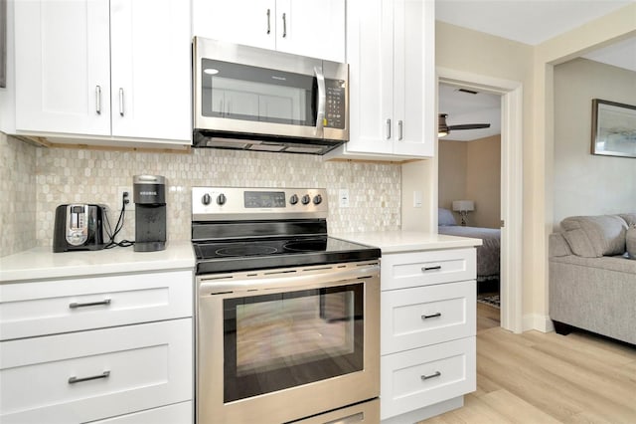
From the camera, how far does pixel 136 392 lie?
123 cm

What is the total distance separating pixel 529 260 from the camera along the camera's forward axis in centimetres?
306

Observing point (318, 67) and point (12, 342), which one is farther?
point (318, 67)

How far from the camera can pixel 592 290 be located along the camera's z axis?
272 centimetres

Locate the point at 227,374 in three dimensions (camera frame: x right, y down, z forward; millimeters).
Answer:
(-346, 619, 1312)

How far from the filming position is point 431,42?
6.78 feet

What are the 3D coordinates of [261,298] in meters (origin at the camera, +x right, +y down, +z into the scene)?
(-0.22, 0.34, 1.35)

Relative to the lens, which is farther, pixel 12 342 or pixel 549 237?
pixel 549 237

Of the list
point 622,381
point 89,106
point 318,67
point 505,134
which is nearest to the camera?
point 89,106

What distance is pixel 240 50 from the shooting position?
5.21 ft

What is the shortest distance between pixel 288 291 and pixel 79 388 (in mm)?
780

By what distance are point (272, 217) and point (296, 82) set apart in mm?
734

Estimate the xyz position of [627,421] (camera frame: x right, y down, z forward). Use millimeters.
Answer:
(1572, 1062, 1748)

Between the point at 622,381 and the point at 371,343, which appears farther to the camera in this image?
the point at 622,381

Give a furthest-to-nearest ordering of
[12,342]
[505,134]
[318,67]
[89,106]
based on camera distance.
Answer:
1. [505,134]
2. [318,67]
3. [89,106]
4. [12,342]

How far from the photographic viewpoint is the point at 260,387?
137 centimetres

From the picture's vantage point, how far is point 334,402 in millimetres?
1501

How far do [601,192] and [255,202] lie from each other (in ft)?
11.6

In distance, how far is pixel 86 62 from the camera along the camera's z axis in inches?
54.8

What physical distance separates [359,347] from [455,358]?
64 cm

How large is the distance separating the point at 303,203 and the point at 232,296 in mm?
867

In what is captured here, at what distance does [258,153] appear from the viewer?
6.64ft

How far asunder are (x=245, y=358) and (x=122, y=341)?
44cm
